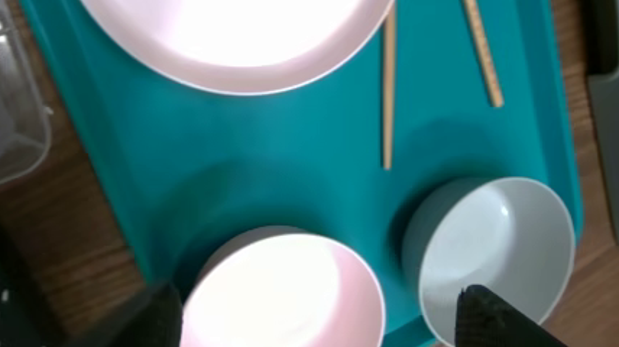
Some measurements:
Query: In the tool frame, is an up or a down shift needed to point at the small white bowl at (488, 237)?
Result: down
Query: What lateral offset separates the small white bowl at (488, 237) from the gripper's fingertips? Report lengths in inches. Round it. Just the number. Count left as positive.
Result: -5
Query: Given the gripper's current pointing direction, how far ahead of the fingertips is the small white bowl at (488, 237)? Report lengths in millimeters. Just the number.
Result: 209
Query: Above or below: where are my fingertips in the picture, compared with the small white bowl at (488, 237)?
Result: below
